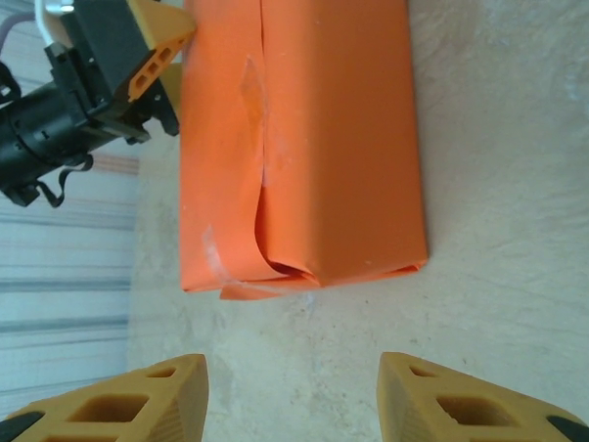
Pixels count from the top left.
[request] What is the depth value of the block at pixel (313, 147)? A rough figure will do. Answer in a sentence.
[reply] From the viewpoint of this photo, the block at pixel (313, 147) is 15 cm away.
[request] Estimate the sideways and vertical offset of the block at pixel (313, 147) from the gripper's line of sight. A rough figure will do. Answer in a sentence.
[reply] The planar move that aligns the end effector with the block at pixel (313, 147) is 1 cm to the right and 4 cm up.
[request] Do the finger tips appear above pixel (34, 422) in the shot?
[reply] Yes.
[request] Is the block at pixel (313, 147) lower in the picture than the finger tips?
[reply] No.
